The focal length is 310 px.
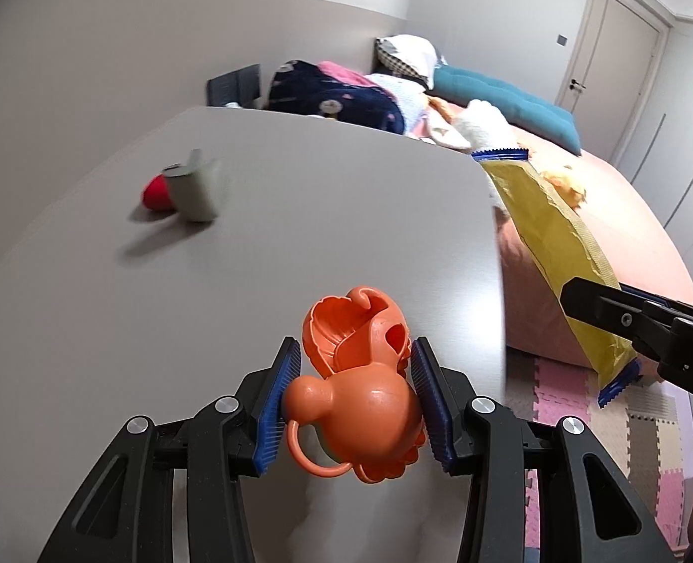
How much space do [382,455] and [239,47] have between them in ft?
2.271

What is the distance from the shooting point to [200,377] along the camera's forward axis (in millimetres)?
153

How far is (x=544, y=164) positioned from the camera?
1125 millimetres

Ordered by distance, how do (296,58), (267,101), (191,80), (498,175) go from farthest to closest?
1. (296,58)
2. (267,101)
3. (191,80)
4. (498,175)

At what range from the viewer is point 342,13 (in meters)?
0.816

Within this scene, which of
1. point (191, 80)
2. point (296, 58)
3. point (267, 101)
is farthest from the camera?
point (296, 58)

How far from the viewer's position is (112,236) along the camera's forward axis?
8.46 inches

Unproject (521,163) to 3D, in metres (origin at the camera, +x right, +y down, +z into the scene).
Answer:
(0.097, -0.065, 0.142)

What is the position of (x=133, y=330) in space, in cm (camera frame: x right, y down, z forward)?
(-13.8, 3.2, 16.3)

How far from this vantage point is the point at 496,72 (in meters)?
2.087

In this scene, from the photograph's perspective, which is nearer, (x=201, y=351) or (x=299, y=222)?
(x=201, y=351)

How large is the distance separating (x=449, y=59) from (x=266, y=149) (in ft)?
9.086

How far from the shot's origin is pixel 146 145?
13.09 inches

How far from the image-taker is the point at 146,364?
0.150m

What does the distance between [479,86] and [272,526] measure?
6.783 feet

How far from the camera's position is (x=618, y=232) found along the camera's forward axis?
0.894 meters

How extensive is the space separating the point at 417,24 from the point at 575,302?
2.984 metres

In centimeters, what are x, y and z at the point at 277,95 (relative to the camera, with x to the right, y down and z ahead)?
(-15.2, -39.7, 56.4)

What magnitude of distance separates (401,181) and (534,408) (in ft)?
3.311

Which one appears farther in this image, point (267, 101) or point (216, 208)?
point (267, 101)

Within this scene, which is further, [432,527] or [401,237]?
[401,237]

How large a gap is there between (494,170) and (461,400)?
12.1cm

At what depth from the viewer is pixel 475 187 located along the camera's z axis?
1.060ft
